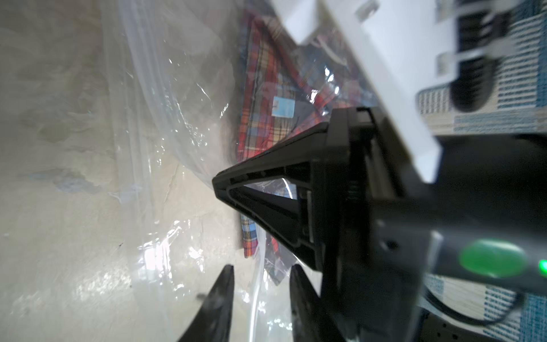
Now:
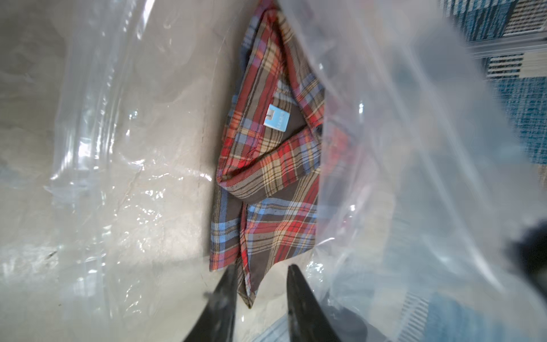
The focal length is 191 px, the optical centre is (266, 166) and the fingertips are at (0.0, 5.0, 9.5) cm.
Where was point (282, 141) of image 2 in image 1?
[293, 128]
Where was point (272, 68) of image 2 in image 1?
[269, 64]
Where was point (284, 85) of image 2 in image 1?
[285, 77]
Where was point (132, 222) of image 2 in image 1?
[176, 217]
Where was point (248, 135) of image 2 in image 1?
[258, 127]
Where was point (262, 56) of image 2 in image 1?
[257, 56]
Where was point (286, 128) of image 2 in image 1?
[294, 114]
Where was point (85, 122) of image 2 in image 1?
[132, 140]
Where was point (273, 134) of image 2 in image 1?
[282, 123]
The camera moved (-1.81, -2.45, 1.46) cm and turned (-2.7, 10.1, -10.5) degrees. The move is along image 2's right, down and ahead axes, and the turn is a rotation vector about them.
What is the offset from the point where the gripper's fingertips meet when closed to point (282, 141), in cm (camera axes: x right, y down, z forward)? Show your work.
Match in image 1: (293, 128)
Lens distortion: small
With the camera's turn undone = (293, 128) rotated by (2.7, -10.1, 10.5) degrees = (267, 122)
Disparity in y = 122 - 141 = -19 px
Pixels from centre = 122 - 166 = -44 px
Depth = (focal length × move down - pixels from centre × move ahead) / disparity = (191 × (-2.45) - (-44) × 1.46) / (-19) = (-467.95 - (-64.24)) / (-19) = -403.71 / (-19) = 21.2 cm
Right of the camera ≈ 1.7 cm
Down from the camera ≈ -2.6 cm
From the fingertips = (right, down, depth) - fingertips = (1.7, -2.6, 21.2) - (0.0, 5.0, 9.5) = (1.7, -7.6, 11.7) cm
If I closed now, would that point be between the fingertips? no
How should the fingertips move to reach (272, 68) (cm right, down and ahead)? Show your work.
Match in image 1: (269, 64)
Lens distortion: small
With the camera's turn undone = (269, 64) rotated by (2.7, -10.1, 10.5) degrees = (255, 51)
Disparity in x = 255 - 272 = -17 px
Pixels from centre = 255 - 266 = -11 px
Depth = (focal length × move right - pixels from centre × move ahead) / disparity = (191 × (-1.81) - (-11) × 1.46) / (-17) = (-345.71 - (-16.06)) / (-17) = -329.65 / (-17) = 19.4 cm
Right of the camera ≈ 0.6 cm
Down from the camera ≈ -9.3 cm
From the fingertips = (right, down, depth) - fingertips = (0.6, -9.3, 19.4) - (0.0, 5.0, 9.5) = (0.6, -14.3, 9.9) cm
If I closed now, would that point be between the fingertips? no
